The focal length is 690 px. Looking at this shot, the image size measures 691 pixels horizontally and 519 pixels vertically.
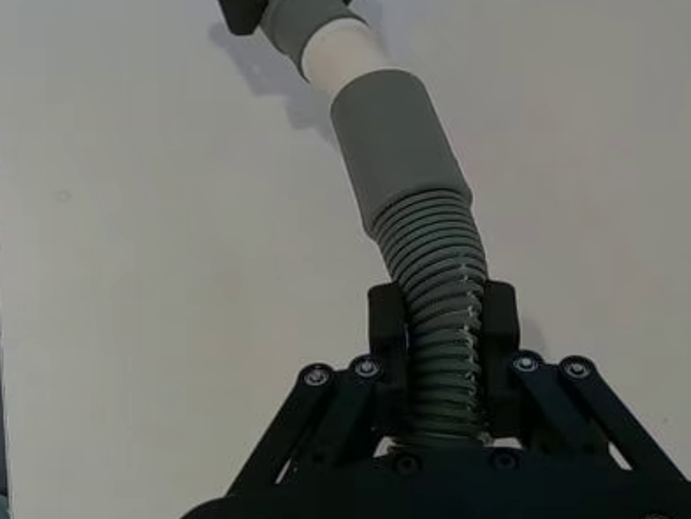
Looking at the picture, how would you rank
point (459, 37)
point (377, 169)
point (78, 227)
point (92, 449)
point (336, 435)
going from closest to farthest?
1. point (336, 435)
2. point (377, 169)
3. point (92, 449)
4. point (78, 227)
5. point (459, 37)

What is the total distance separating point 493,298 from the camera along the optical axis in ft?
0.533

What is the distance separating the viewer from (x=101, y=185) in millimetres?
304

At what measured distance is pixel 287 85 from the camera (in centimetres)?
34.7

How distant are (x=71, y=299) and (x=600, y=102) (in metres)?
0.272

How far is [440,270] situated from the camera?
166 millimetres

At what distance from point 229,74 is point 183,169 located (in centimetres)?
6.6

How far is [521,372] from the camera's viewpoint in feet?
0.484

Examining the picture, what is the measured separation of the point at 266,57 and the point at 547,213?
165 millimetres

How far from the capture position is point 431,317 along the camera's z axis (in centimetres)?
16.3

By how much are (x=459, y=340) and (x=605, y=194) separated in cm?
19.5

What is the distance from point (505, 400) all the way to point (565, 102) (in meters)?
0.251

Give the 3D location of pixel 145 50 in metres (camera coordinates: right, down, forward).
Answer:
(-0.101, -0.107, 0.355)

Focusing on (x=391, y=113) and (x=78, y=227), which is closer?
(x=391, y=113)

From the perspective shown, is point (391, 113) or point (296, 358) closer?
point (391, 113)

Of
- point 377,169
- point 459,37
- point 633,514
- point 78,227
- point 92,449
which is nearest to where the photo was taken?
point 633,514

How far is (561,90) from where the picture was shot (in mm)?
361

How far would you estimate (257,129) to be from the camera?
328 millimetres

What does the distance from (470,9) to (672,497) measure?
356mm

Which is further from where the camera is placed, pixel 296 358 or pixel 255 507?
pixel 296 358

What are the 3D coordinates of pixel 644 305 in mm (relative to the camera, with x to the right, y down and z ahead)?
(129, 20, 289)

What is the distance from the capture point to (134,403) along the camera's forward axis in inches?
9.71

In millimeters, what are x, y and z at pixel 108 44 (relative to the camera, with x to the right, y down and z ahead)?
(-120, -109, 356)
